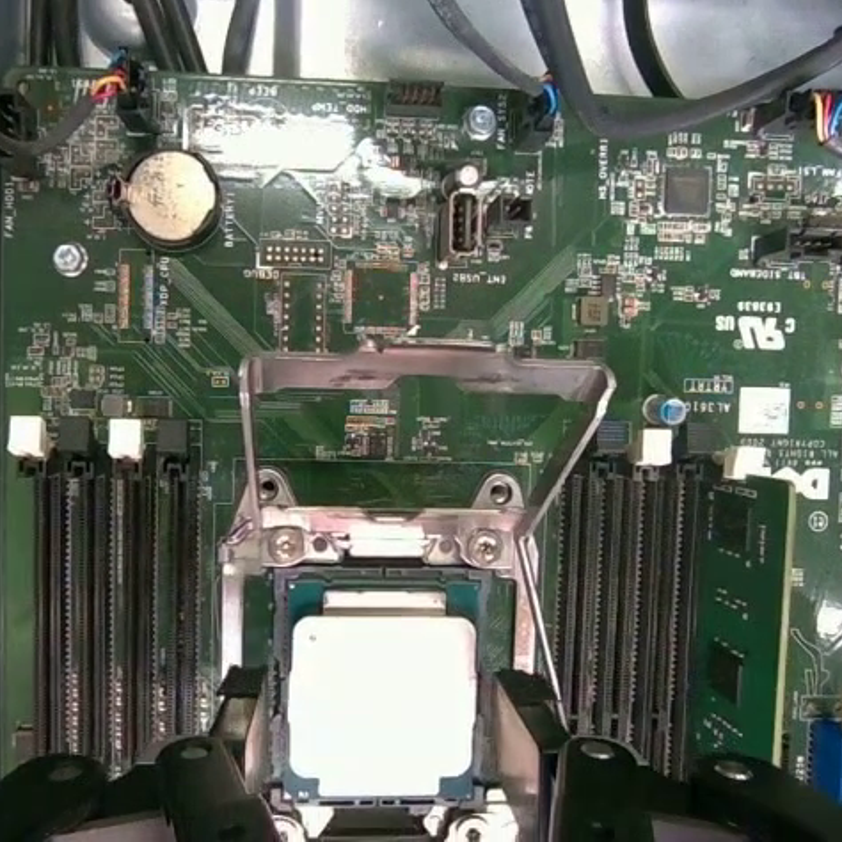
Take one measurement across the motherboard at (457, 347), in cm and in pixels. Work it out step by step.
True size ≈ 17.3 cm
Opposite edges: (453, 801), (460, 87)
Apparent size = √((460 - 453)² + (801 - 87)²) = 714 px
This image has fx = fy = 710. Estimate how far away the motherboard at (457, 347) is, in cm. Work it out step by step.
Depth = focal length × true size / apparent size = 710 × 17.3 / 714 = 17.2 cm
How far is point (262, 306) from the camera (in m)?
0.17
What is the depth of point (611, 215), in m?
0.17
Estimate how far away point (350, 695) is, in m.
0.16
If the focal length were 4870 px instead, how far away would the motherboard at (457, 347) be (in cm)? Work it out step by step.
Depth = focal length × true size / apparent size = 4870 × 17.3 / 714 = 118.0 cm
